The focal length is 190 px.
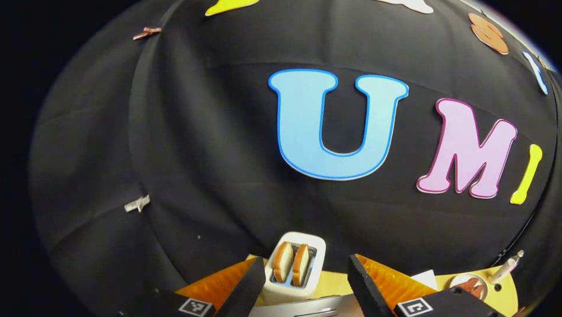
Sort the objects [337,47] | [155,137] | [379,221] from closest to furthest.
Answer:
[337,47] → [379,221] → [155,137]

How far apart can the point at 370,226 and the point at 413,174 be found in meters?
0.208

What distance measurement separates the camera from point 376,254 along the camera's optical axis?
471 millimetres

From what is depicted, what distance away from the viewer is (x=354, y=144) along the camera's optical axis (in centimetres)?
42.7

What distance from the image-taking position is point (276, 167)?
0.498m

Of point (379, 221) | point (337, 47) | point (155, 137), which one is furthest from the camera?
point (155, 137)

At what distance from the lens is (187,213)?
0.588 metres

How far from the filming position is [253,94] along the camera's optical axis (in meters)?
0.457

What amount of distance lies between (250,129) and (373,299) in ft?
1.562

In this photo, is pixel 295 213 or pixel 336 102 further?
pixel 295 213

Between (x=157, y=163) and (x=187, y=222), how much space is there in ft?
0.857

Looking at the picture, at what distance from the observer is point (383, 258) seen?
46.7cm

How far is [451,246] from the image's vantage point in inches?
14.38

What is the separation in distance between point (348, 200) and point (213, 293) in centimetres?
44.3

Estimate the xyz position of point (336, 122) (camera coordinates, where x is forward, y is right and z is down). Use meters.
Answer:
(0.427, 0.128, -0.100)

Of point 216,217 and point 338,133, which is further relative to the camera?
point 216,217

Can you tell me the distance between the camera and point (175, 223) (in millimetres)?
596

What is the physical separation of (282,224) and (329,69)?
1.649 feet

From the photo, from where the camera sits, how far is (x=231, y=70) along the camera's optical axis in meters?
0.449

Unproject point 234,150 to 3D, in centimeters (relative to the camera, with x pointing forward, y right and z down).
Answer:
(50.8, -13.0, -2.6)

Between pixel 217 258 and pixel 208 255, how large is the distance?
3.9cm

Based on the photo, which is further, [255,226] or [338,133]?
[255,226]

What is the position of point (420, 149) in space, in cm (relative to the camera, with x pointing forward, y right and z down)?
(37.8, 34.7, -3.8)
